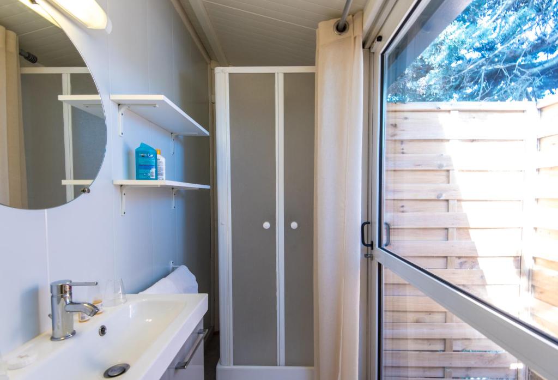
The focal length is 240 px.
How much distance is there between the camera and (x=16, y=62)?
0.70 metres

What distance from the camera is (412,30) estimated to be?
4.00 feet

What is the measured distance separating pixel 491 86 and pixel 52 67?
1.42 m

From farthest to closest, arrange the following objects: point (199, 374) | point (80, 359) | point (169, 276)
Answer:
point (169, 276), point (199, 374), point (80, 359)

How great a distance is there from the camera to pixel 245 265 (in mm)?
1727

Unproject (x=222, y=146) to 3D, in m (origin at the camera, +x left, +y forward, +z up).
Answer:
(0.40, 1.69, 0.30)

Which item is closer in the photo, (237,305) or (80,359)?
(80,359)

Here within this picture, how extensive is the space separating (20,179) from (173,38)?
1411mm

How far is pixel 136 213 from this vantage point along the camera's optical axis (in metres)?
1.25

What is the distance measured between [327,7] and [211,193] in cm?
183

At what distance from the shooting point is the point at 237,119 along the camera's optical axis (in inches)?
66.7

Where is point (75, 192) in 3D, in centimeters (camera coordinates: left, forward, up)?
(74, 88, -1)

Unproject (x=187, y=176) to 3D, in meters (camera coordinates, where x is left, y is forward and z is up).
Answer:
(0.74, 1.93, 0.11)

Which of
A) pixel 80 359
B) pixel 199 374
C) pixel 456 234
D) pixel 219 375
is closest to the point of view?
pixel 80 359

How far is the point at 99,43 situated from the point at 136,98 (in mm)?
257

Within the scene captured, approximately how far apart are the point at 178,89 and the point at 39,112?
113 centimetres

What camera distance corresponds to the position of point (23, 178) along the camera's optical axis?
70 cm

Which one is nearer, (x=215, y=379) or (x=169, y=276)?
(x=169, y=276)

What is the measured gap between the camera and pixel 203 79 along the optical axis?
230cm

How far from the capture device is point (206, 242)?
233cm

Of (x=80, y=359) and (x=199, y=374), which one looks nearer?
(x=80, y=359)

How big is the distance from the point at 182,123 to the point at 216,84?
0.42 meters

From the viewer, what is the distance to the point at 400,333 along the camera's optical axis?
136 centimetres
